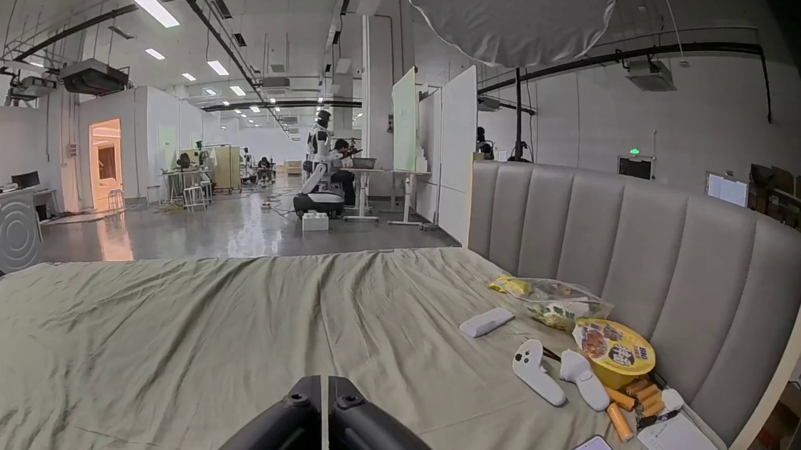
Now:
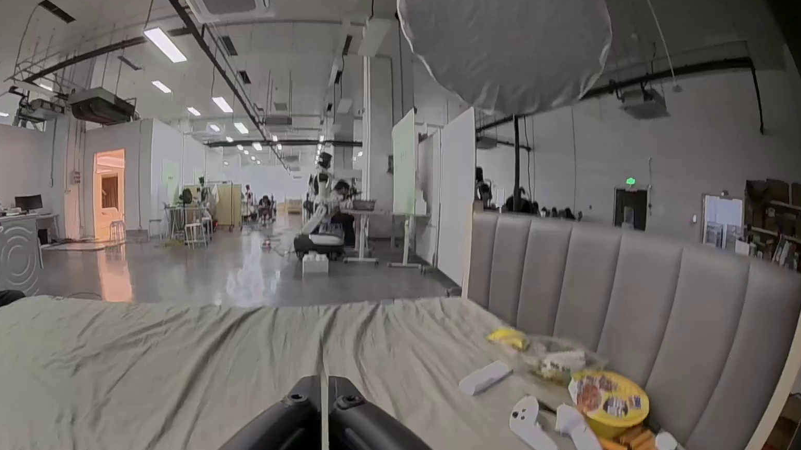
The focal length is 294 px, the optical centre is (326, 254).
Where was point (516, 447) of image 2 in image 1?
[520, 390]
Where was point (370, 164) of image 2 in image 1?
[370, 124]
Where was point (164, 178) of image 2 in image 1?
[161, 144]
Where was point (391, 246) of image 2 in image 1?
[391, 205]
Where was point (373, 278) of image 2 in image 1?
[373, 235]
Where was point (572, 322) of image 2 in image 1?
[575, 273]
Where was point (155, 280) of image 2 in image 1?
[155, 245]
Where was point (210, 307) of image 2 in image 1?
[207, 260]
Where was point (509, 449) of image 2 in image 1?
[512, 393]
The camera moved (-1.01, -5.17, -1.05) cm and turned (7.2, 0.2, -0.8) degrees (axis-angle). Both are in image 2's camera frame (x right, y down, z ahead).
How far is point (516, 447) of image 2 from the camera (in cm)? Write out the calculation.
Same point in image 1: (520, 390)
Lens distortion: too large to triangulate
Depth ≈ 35.2 cm
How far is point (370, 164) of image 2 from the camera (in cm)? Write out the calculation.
Same point in image 1: (370, 124)
Lens distortion: too large to triangulate
Depth ≈ 556.0 cm
